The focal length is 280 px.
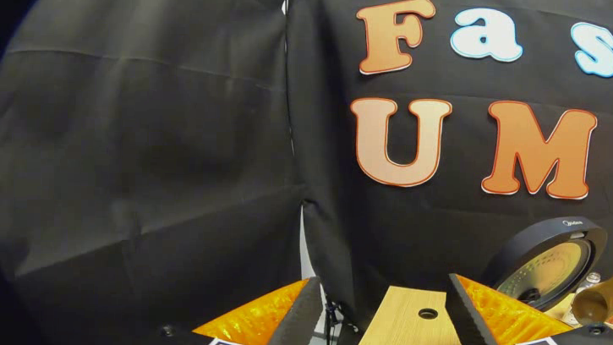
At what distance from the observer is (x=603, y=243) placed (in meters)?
0.203

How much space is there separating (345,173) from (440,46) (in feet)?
1.969

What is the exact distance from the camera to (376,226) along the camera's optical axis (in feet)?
3.005

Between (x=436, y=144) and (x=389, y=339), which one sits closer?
(x=389, y=339)

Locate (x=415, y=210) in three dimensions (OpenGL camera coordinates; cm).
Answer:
(34.6, -14.1, -80.8)

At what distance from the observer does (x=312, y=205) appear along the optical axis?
1.018m

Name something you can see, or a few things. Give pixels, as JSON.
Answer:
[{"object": "spoon", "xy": [601, 294]}]

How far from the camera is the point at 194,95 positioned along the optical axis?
0.606 metres

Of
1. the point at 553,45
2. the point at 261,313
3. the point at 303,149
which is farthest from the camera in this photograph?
the point at 303,149

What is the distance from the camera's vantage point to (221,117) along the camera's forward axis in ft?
2.265

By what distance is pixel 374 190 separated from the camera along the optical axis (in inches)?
35.15

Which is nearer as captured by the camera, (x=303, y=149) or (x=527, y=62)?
(x=527, y=62)

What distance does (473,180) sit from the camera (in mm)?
679

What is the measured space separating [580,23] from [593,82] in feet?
0.853

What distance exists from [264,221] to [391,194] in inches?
16.69

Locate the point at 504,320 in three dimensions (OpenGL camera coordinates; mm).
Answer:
(76, -73, -74)

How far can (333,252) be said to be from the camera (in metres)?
1.037

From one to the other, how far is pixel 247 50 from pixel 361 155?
0.550m
